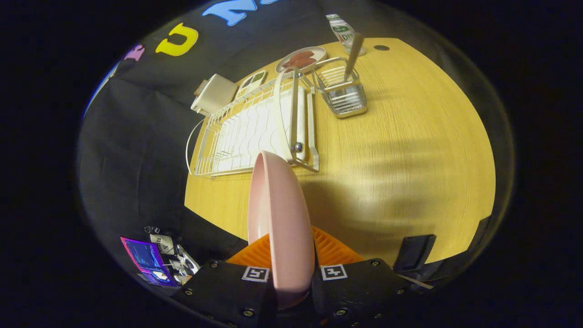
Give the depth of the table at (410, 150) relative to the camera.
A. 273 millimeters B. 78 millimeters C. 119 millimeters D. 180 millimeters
D.
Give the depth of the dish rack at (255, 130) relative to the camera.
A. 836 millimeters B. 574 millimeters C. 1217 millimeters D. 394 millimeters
D.
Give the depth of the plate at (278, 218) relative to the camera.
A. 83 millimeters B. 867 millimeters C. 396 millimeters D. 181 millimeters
A.
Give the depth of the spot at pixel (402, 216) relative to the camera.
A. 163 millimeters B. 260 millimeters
A.
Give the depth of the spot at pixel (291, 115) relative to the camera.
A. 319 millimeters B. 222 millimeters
B.
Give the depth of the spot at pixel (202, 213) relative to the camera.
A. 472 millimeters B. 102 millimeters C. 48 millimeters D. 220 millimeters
A.
